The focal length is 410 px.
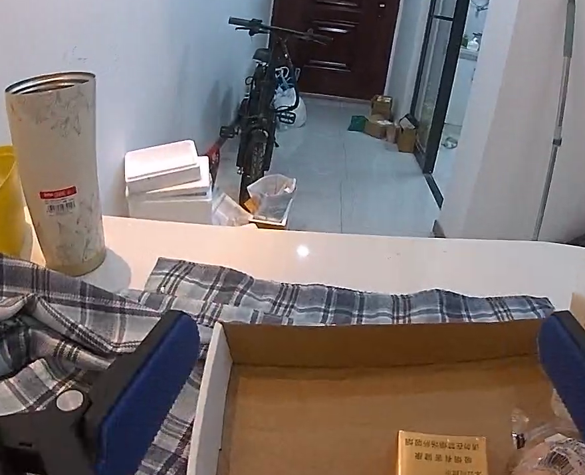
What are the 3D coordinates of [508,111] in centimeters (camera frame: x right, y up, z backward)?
(74.3, 43.6, -122.9)

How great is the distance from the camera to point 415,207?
210.9 cm

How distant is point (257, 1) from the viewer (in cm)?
283.7

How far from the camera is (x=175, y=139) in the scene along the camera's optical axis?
1778 millimetres

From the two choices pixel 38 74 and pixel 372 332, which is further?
pixel 38 74

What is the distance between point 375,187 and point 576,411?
7.426 ft

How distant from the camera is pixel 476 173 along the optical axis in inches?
54.95

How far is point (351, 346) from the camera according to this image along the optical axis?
25.4 centimetres

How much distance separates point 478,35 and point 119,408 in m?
2.499

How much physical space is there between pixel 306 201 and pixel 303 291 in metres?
1.755

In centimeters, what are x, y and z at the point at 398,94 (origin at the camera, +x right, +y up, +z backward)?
(88.2, 121.5, -323.9)

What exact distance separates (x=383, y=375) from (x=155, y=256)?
23.5cm

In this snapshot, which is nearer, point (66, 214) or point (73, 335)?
point (73, 335)

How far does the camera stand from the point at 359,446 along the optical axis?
21.6cm

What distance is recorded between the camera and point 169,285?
0.339 m

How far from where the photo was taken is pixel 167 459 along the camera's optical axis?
208 mm

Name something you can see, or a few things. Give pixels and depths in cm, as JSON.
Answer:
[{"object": "tall cream tumbler", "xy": [57, 173], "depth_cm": 28.4}, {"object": "cardboard box", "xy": [370, 385], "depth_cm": 25.1}, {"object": "white table", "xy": [437, 259], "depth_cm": 40.6}]
